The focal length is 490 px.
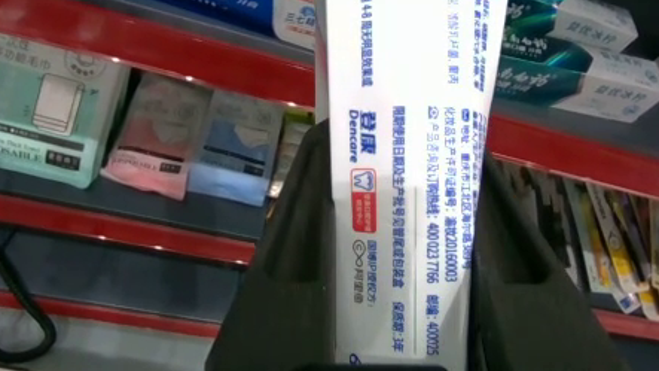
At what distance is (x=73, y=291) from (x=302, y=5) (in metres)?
0.904

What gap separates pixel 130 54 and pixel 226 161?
0.375m

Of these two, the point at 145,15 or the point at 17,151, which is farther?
the point at 17,151

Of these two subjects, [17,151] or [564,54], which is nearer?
[564,54]

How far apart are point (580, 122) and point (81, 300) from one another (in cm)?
97.8

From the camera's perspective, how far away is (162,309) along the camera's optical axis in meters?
1.045

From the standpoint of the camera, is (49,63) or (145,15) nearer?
(145,15)

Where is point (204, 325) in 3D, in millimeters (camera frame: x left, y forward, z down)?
(268, 1062, 295)

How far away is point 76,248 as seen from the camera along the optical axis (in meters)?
1.045

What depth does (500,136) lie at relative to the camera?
425mm

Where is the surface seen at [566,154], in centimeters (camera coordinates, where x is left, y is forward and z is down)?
(-21.4, 44.1, -2.8)

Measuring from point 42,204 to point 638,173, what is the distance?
73.3 cm

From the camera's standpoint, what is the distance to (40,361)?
103.6 centimetres

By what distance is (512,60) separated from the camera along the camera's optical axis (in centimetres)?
39.2

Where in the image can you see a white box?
[412,63]

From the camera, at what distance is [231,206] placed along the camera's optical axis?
753mm

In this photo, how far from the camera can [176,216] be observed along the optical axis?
72.9cm

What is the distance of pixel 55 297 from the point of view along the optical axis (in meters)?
1.010
